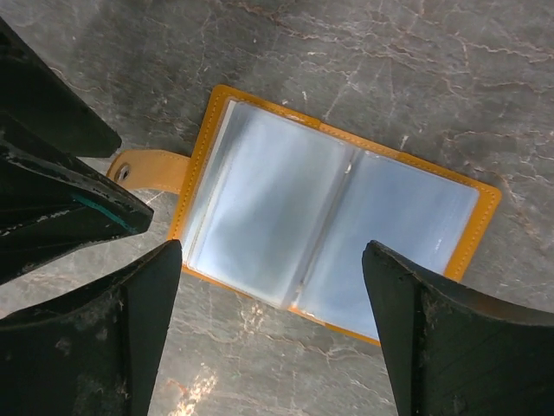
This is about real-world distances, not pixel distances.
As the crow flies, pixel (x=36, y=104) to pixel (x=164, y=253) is 8.0 centimeters.
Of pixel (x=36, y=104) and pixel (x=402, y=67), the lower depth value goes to pixel (x=36, y=104).
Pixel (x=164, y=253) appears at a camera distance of 12.9 centimeters.
